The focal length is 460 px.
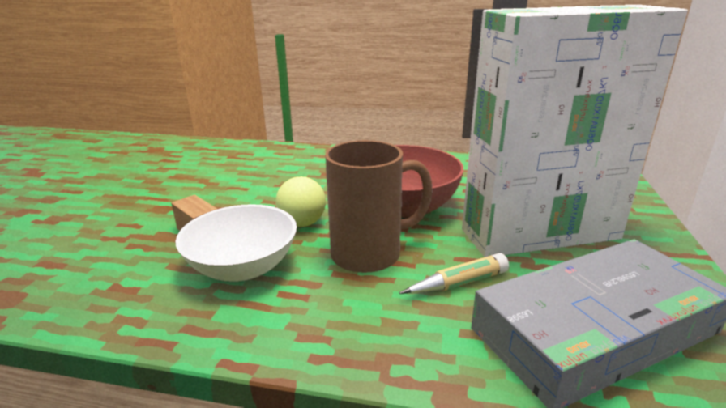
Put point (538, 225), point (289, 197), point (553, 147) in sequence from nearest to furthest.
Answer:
1. point (553, 147)
2. point (538, 225)
3. point (289, 197)

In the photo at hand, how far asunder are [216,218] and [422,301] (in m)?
0.23

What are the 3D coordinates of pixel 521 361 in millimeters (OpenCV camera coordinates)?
(112, 111, 322)

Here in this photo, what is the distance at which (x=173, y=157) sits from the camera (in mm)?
733

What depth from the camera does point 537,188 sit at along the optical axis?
0.44 m

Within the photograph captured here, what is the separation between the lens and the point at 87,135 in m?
0.84

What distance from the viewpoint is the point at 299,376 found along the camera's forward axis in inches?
13.12

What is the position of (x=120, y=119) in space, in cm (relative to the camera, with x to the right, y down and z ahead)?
(-69.4, -24.2, 130.5)

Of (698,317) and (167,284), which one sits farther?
(167,284)

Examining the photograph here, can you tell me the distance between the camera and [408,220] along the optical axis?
0.48 meters

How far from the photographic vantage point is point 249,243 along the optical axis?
487 millimetres

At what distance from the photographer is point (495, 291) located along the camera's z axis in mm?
356

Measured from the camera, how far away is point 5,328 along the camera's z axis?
383 millimetres

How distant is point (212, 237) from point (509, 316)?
0.30 meters

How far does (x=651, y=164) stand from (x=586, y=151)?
188.4 centimetres

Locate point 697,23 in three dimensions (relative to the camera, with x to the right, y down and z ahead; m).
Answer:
(1.244, -0.671, 1.699)

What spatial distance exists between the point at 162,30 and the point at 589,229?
1113 millimetres

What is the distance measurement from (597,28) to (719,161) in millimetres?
1542

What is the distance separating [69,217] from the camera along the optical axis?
557 mm

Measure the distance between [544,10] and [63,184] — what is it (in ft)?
2.12

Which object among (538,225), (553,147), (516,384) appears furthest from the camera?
(538,225)

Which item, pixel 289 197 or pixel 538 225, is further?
pixel 289 197
